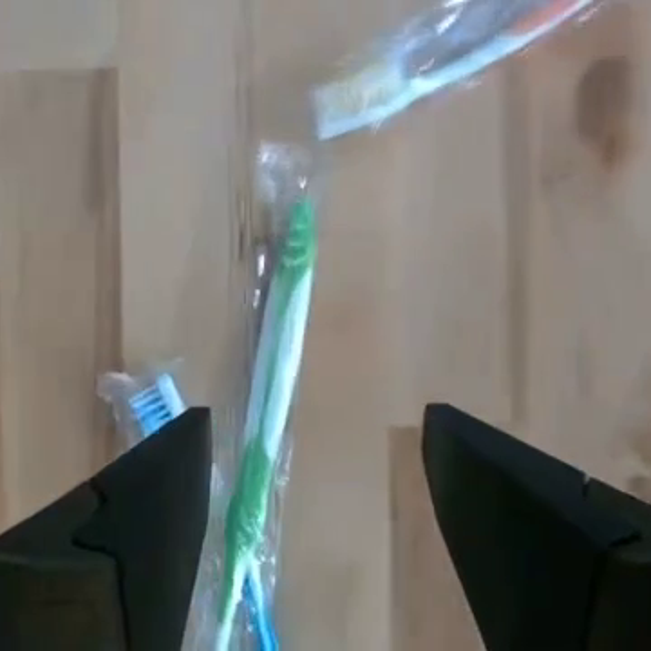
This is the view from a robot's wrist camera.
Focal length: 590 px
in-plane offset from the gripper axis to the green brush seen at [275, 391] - Left 10 mm, down 30 mm
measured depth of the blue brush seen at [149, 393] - 191 mm
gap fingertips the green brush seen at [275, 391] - 79 mm
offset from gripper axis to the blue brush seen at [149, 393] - Left 51 mm, down 32 mm
